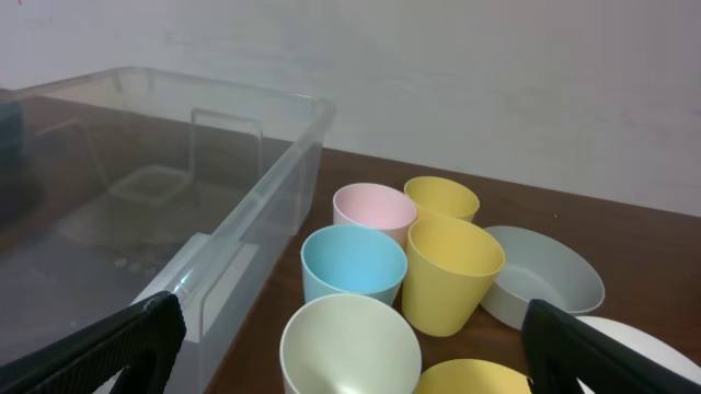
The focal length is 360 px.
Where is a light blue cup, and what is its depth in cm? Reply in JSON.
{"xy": [354, 258], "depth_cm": 29.6}
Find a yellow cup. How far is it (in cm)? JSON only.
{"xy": [454, 251], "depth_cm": 32.2}
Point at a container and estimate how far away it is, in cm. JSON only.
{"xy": [164, 169], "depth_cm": 48.1}
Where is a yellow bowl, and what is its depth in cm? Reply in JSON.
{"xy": [461, 377], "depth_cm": 23.0}
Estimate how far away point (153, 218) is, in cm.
39.1
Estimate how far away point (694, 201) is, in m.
0.56
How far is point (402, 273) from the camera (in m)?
0.25
